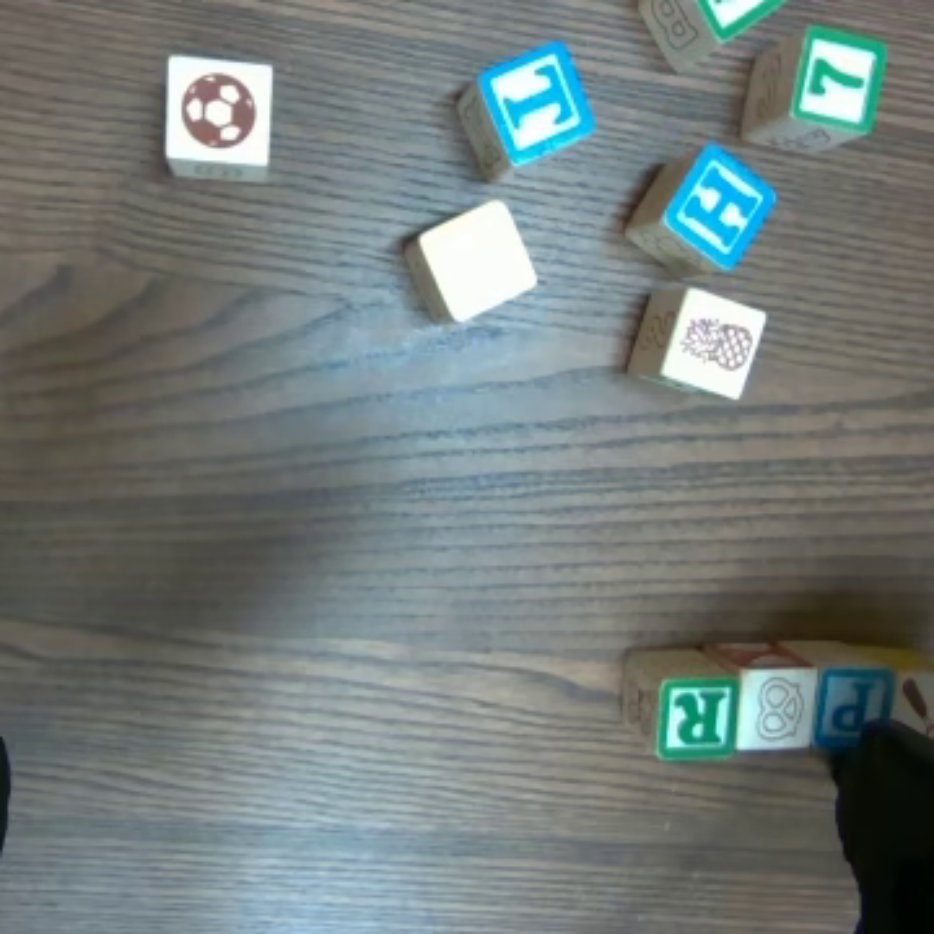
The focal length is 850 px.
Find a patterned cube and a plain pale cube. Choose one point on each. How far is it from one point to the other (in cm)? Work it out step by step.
Patterned cube: pixel (699, 338), depth ≈ 27.9 cm
Plain pale cube: pixel (473, 260), depth ≈ 26.4 cm
Gap across the image ≈ 7.9 cm
Depth gap = 27.9 - 26.4 = 1.5 cm
Total distance = √(gap across the image² + depth gap²) = √(7.9² + 1.5²) = 8.0 cm
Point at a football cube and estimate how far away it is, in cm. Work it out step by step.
Position in the image: (219, 115)
Edges: (167, 116), (271, 116)
Span in pixels = 271 - 167 = 104 px
Actual span ≈ 3.0 cm
Depth = focal length · actual span / span in pixels = 850 · 3.0 / 104 = 24.5 cm
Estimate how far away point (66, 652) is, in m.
0.29
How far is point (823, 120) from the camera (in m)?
0.28
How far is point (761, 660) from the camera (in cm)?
31.0
